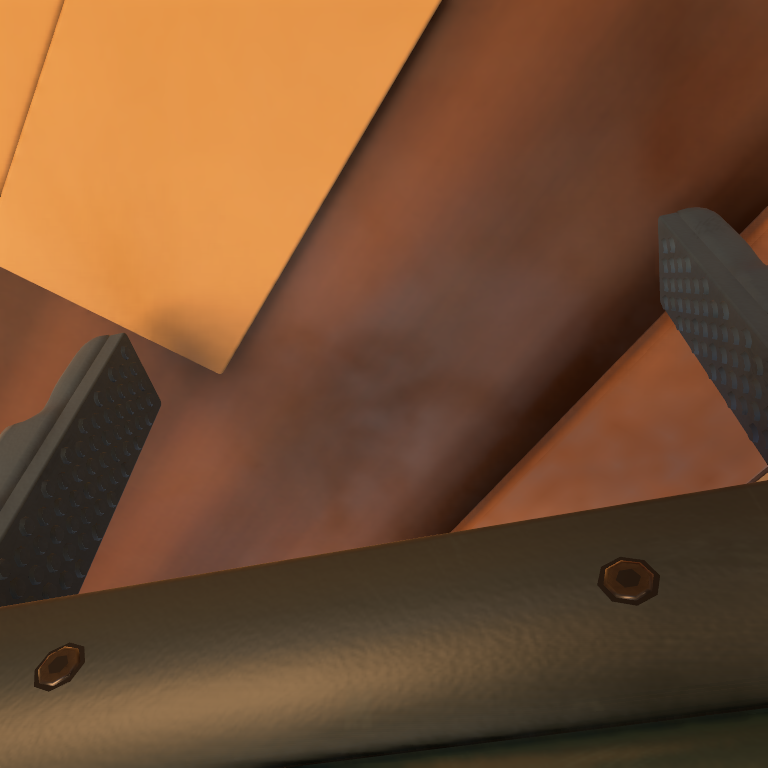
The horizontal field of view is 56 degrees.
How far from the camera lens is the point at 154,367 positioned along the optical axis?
0.184m

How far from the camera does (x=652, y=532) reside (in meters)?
0.061

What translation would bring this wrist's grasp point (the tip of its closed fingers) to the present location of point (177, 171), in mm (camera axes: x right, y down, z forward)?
(-44, -31, -1)

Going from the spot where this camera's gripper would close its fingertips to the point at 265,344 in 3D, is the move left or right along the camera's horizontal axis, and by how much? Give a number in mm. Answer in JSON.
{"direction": "left", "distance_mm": 31}

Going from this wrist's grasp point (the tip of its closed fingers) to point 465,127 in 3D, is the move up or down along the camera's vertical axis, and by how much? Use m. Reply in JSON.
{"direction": "up", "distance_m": 0.039}

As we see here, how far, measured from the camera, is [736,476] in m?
0.178

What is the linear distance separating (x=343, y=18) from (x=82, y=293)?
0.085 metres

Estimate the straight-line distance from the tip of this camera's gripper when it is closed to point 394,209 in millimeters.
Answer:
26

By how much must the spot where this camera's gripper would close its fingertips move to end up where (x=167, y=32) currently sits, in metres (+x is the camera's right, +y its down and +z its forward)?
(-0.042, -0.053, -0.016)

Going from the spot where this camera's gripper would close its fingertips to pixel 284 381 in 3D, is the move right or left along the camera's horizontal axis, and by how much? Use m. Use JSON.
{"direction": "left", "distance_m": 0.027}

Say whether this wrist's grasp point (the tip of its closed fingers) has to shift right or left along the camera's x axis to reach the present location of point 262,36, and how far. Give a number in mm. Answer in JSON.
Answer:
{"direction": "left", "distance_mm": 24}

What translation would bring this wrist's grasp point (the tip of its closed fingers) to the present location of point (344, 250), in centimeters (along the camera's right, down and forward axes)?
(-1.0, -1.7, 1.4)

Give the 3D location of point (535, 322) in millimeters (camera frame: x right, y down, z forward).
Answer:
(37, -15, 175)

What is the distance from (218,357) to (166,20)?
7.4 centimetres

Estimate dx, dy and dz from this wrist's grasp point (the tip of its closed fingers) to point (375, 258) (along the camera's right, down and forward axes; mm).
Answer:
(-3, -15, 15)

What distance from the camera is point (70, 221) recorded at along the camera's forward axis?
158 millimetres

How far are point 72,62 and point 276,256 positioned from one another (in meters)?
0.054

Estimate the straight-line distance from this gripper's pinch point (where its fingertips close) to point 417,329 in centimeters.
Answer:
2.6

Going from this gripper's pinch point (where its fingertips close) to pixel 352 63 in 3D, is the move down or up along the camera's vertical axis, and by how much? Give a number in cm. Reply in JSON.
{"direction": "up", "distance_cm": 4.8}

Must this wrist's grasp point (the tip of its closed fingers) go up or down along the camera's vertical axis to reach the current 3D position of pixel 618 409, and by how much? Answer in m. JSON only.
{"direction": "down", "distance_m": 0.020}
